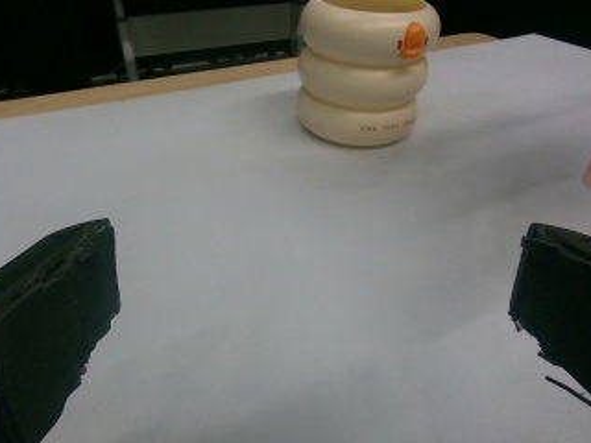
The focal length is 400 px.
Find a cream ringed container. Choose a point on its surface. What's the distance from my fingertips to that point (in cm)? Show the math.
Where the fingertips would meet: pixel (311, 248), depth ≈ 11.4 cm
Cream ringed container: pixel (366, 71), depth ≈ 28.3 cm
Ahead = object depth − fingertip depth = 28.3 − 11.4 = 16.9 cm
Right of the fingertips ≈ 5.4 cm
Down from the fingertips ≈ -11.5 cm
Total distance = √(ahead² + right² + down²) = √(16.9² + 5.4² + (-11.5)²) = 21.1 cm
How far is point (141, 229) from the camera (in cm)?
24.4
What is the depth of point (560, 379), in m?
0.174
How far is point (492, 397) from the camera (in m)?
0.168
